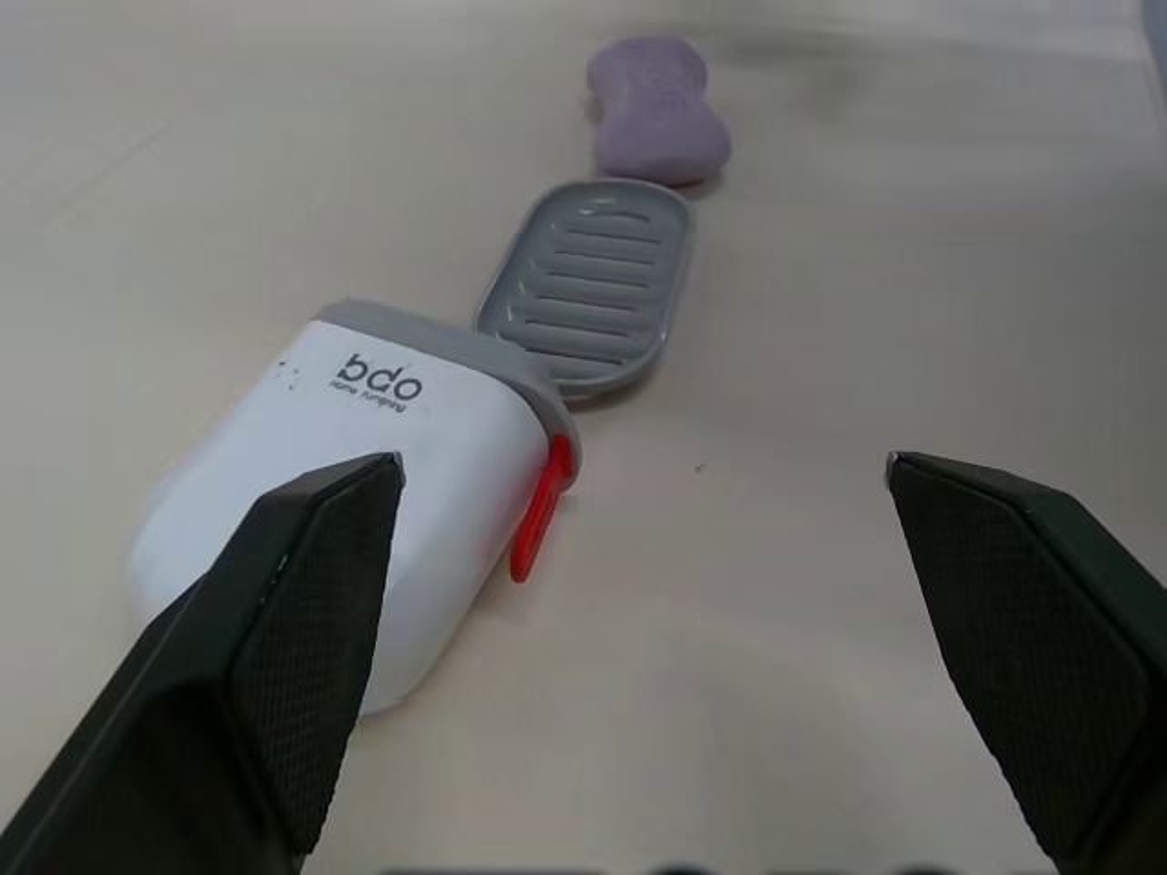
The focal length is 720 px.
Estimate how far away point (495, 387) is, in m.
0.144
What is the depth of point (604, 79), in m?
0.273
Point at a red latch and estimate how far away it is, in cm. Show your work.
Pixel: (553, 482)
Edges: (514, 581), (567, 441)
Apparent size = sqrt((567 - 514)^2 + (581 - 441)^2) = 150 px
Actual size ≈ 3.1 cm
Distance = focal length * actual size / apparent size = 720 * 3.1 / 150 = 14.9 cm
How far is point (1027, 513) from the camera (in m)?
0.073
